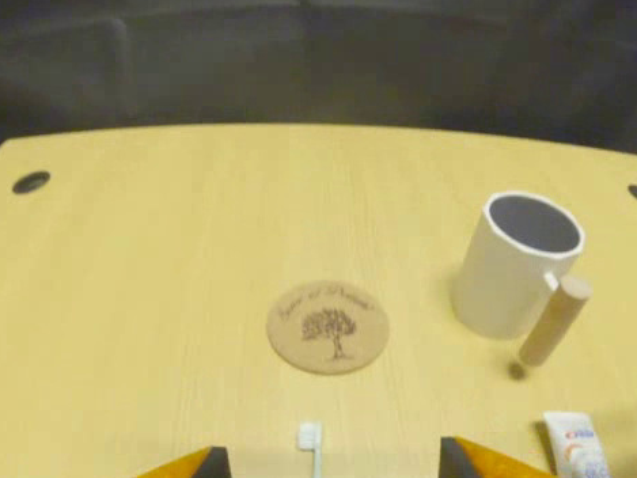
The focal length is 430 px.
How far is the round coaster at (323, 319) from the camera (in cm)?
34.1
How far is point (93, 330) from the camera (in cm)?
31.5
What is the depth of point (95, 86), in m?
0.58
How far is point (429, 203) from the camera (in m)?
0.48
